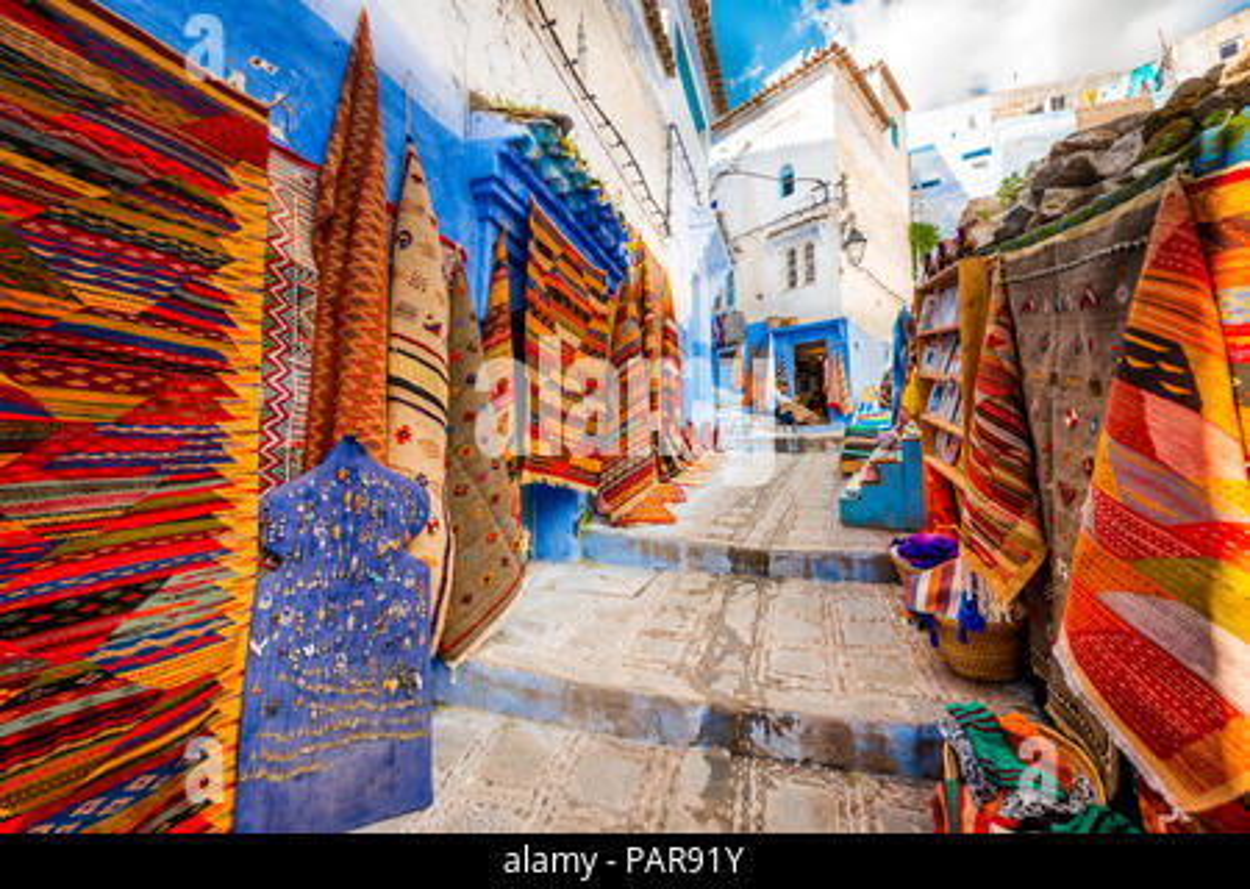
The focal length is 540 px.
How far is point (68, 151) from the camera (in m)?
1.161
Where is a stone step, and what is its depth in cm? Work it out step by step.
Pixel: (723, 665)
Edges: (440, 665), (1029, 698)
Size in the image = √((1029 − 440)² + (698 − 665)²) = 590 px
Physical size ≈ 233.5 cm
Distance from the camera = focal length × physical size / size in the image = 540 × 233.5 / 590 = 213.7 cm
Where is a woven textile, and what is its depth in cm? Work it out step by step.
Pixel: (1070, 409)
Edges: (1081, 226), (1104, 776)
Size in the image = √((1104 − 1081)² + (776 − 226)²) = 550 px
Physical size ≈ 171.9 cm
Distance from the camera = focal length × physical size / size in the image = 540 × 171.9 / 550 = 168.8 cm
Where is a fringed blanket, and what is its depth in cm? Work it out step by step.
Pixel: (420, 368)
Edges: (409, 140), (437, 640)
Size in the image = √((437 − 409)² + (640 − 140)²) = 501 px
Physical size ≈ 184.0 cm
Distance from the camera = focal length × physical size / size in the image = 540 × 184.0 / 501 = 198.3 cm
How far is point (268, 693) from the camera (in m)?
1.504
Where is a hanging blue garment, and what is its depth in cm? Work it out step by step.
Pixel: (337, 654)
Edges: (323, 832), (354, 440)
Size in the image = √((354 − 323)² + (832 − 440)²) = 393 px
Physical size ≈ 117.6 cm
Distance from the camera = focal length × physical size / size in the image = 540 × 117.6 / 393 = 161.6 cm
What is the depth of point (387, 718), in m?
1.688
